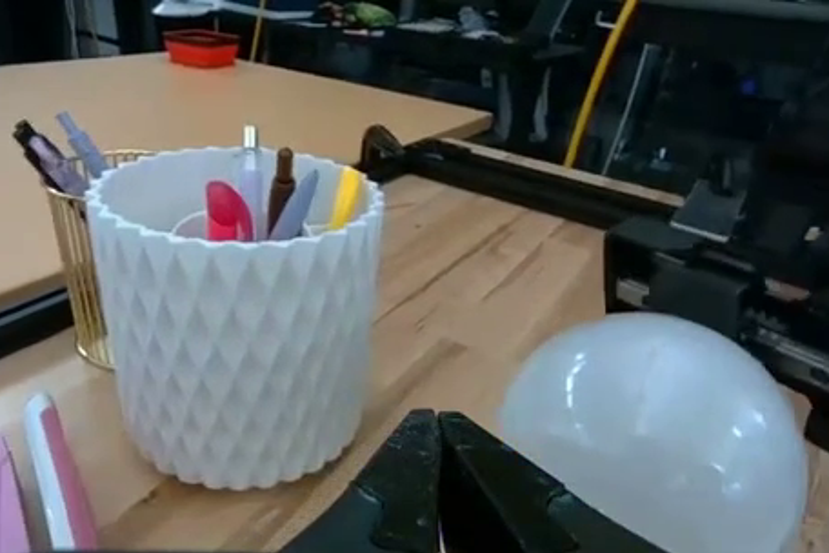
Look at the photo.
[request] For a narrow frame that holds only half the photo, left or right, which half should go in so the bulb is excluded?
[reply] left
[request] Once the photo is flipped top to bottom, which side of the frame holds the bulb, left or right?
[reply] right
